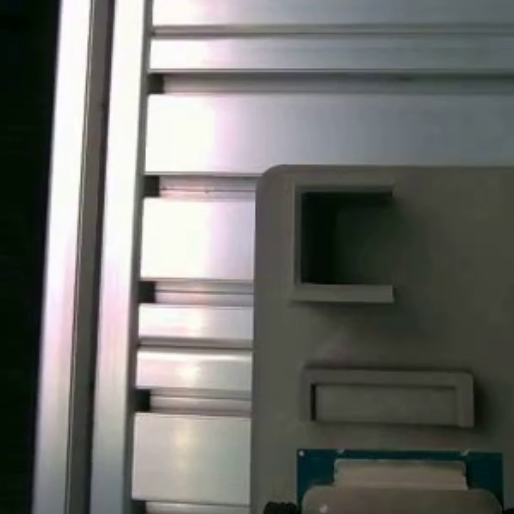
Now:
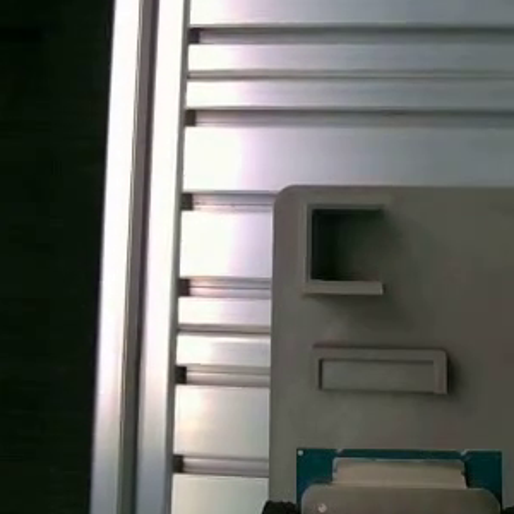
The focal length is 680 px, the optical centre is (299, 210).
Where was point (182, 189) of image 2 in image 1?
[144, 170]
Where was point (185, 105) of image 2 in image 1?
[149, 68]
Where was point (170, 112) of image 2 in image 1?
[131, 77]
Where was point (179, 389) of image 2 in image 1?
[139, 418]
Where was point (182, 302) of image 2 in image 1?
[143, 310]
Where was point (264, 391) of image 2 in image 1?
[244, 421]
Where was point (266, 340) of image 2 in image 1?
[246, 357]
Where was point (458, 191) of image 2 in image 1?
[483, 172]
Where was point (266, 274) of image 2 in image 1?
[247, 276]
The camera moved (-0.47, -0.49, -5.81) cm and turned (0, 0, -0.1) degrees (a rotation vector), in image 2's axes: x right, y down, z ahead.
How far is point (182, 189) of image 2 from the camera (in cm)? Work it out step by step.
Match in image 1: (144, 170)
Lens distortion: small
Without the rotation = (144, 170) rotated by (0, 0, 0.1) degrees = (144, 170)
Disparity in x = 144 - 182 = -38 px
Pixels from centre = 144 - 299 = -155 px
Depth = (focal length * move right - pixels from centre * move ahead) / disparity = (680 * (-0.47) - (-155) * (-5.81)) / (-38) = (-319.6 - 900.55) / (-38) = -1220.15 / (-38) = 32.1 cm
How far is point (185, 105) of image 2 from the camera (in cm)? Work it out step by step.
Match in image 1: (149, 68)
Lens distortion: small
Without the rotation = (149, 68) rotated by (0, 0, 0.1) degrees = (149, 68)
Disparity in y = 68 - 105 = -37 px
Pixels from centre = 68 - 210 = -142 px
Depth = (focal length * move down - pixels from centre * move ahead) / disparity = (680 * (-0.49) - (-142) * (-5.81)) / (-37) = (-333.2 - 825.02) / (-37) = -1158.22 / (-37) = 31.3 cm
